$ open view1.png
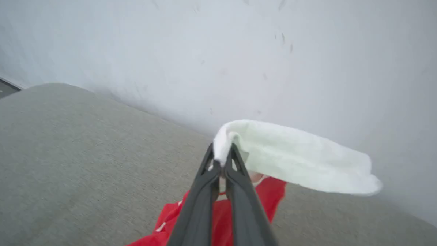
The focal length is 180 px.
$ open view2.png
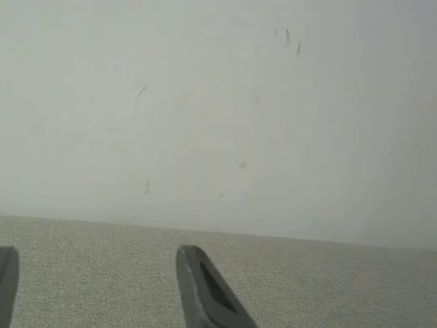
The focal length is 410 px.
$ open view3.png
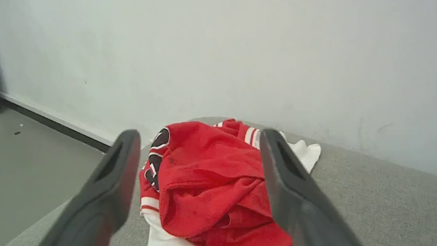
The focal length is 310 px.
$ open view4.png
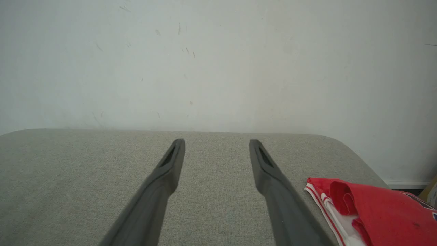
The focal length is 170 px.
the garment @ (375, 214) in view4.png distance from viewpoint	18.9 centimeters
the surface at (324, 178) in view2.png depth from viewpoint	63.6 centimeters
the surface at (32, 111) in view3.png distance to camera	137.6 centimeters
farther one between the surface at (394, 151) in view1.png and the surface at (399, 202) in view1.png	the surface at (399, 202) in view1.png
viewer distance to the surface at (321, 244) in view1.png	25.1 centimeters
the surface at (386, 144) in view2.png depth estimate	63.8 centimeters
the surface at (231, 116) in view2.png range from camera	56.1 centimeters
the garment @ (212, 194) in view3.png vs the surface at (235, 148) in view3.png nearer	the garment @ (212, 194) in view3.png
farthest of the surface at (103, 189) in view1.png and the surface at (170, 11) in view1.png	the surface at (170, 11) in view1.png
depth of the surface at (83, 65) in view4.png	55.1 centimeters
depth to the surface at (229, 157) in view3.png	35.4 centimeters
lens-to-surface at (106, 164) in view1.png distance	31.8 centimeters
